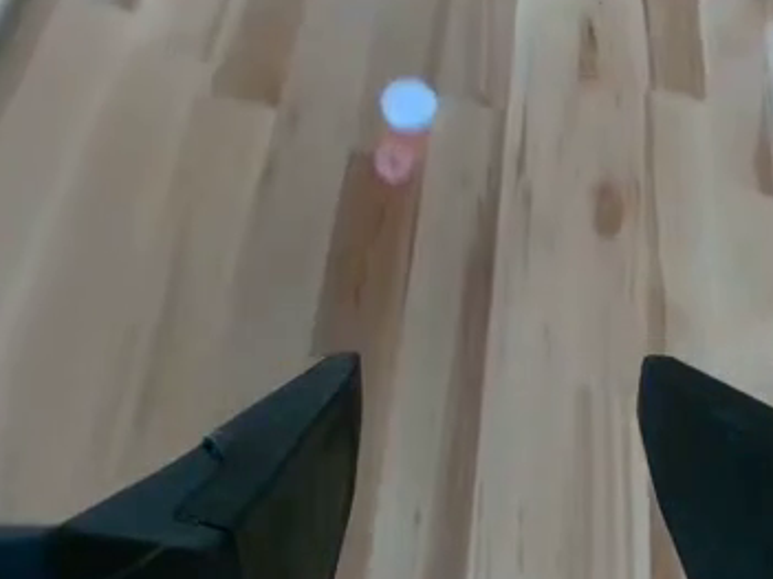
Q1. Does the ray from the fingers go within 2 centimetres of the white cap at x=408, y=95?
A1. Nope

